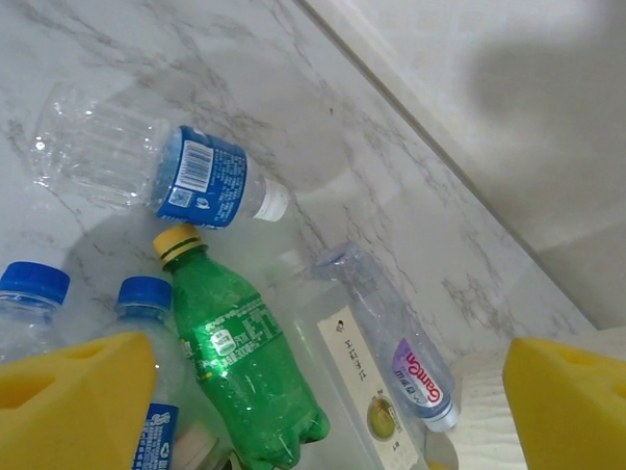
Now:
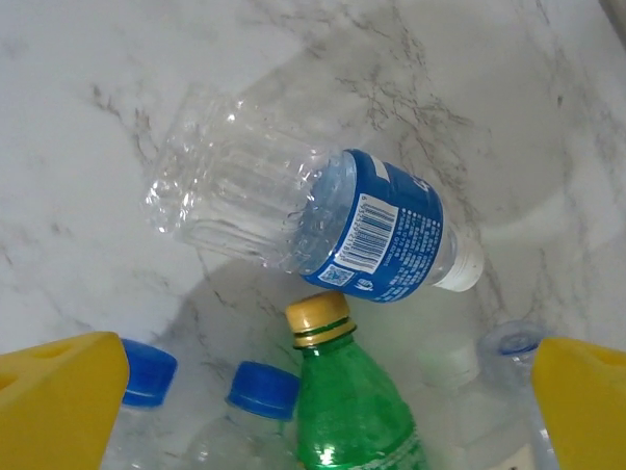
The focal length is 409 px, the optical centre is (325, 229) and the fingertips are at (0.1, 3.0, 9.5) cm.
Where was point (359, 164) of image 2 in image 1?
[183, 130]
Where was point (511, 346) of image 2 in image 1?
[332, 259]
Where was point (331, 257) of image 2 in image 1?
[173, 182]
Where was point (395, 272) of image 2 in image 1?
[220, 190]
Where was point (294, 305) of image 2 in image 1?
[157, 237]
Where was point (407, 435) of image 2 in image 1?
[254, 298]
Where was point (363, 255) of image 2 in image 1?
[195, 177]
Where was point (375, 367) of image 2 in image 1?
[225, 267]
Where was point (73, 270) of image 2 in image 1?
out of view
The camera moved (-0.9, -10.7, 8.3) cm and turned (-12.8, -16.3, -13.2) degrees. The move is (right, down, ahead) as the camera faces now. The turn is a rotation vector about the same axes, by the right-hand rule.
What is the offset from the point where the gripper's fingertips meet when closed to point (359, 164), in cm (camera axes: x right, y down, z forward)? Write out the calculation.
Match in image 1: (183, 130)
Lens distortion: small
Without the rotation = (183, 130) rotated by (12.8, 16.3, 13.2) degrees = (335, 15)
Shift in y = 15 − 164 = -149 px
Pixels from centre = 15 − 229 = -214 px
Depth = (focal length × move down − pixels from centre × move ahead) / shift = (409 × (-10.7) − (-214) × 8.3) / (-149) = (-4376.3 − (-1776.2)) / (-149) = -2600.1 / (-149) = 17.5 cm
Right of the camera = (x − centre x) × depth / focal length = (359 − 325) × 17.5 / 409 = 1.5 cm
Down from the camera = (y − centre y) × depth / focal length = (164 − 229) × 17.5 / 409 = -2.8 cm
Offset = (right, down, depth) − fingertips = (1.5, -2.8, 17.5) − (0.1, 3.0, 9.5) = (1.4, -5.8, 8.0) cm
Between the fingers? no
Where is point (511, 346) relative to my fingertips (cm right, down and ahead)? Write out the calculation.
Match in image 1: (332, 259)
Lens distortion: small
Without the rotation = (332, 259) rotated by (12.8, 16.3, 13.2) degrees = (456, 181)
Shift in y = 181 − 346 = -165 px
Pixels from centre = 181 − 229 = -48 px
Depth = (focal length × move down − pixels from centre × move ahead) / shift = (409 × (-10.7) − (-48) × 8.3) / (-165) = (-4376.3 − (-398.4)) / (-165) = -3977.9 / (-165) = 24.1 cm
Right of the camera ≈ 11.1 cm
Down from the camera ≈ 7.0 cm
Offset = (right, down, depth) − fingertips = (11.1, 7.0, 24.1) − (0.1, 3.0, 9.5) = (11.0, 4.0, 14.6) cm
Between the fingers? no
